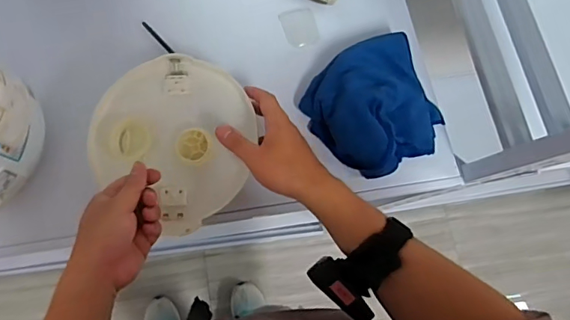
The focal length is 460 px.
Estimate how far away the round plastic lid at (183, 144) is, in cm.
56.9
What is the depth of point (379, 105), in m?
0.569
